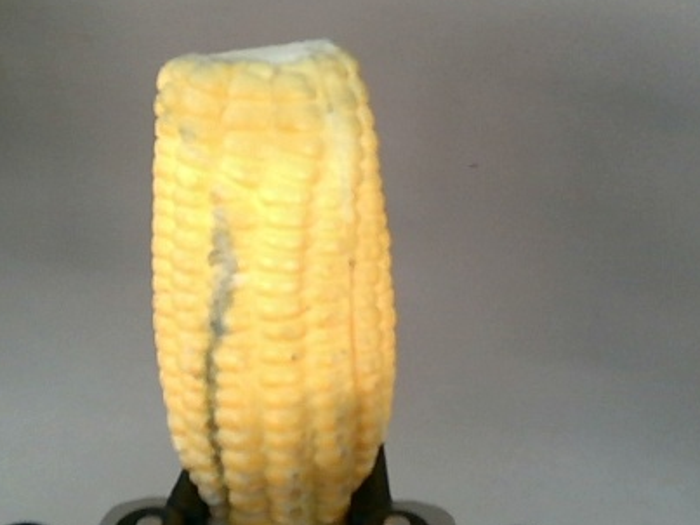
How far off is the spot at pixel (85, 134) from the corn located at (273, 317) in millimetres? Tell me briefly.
Just about 288 mm.
